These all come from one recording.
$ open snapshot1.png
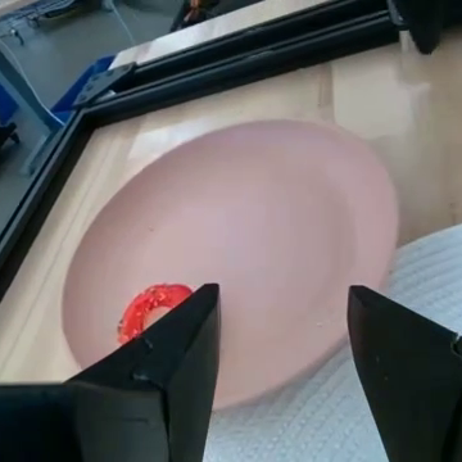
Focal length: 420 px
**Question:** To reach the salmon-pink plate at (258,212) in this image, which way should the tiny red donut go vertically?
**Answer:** Up

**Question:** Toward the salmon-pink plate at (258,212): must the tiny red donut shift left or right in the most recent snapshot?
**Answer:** Right

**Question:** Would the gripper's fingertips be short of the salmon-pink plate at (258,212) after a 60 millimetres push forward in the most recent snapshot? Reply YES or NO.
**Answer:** YES

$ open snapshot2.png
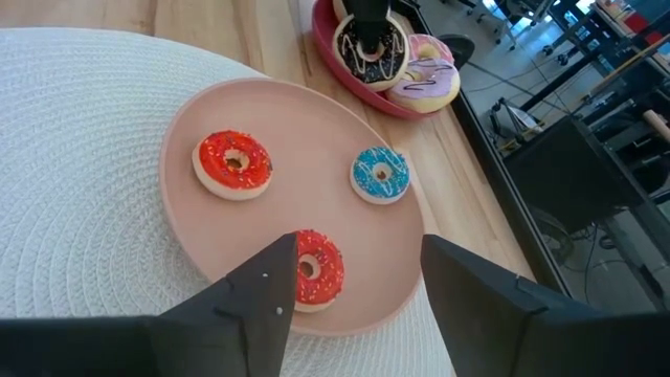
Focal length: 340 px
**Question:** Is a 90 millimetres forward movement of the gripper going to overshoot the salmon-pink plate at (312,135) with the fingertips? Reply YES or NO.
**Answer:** NO

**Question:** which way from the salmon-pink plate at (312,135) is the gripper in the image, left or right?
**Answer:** Right

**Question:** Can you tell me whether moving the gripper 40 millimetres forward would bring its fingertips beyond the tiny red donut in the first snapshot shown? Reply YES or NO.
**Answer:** NO

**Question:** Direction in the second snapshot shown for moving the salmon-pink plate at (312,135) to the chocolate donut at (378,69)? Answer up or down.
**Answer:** Up

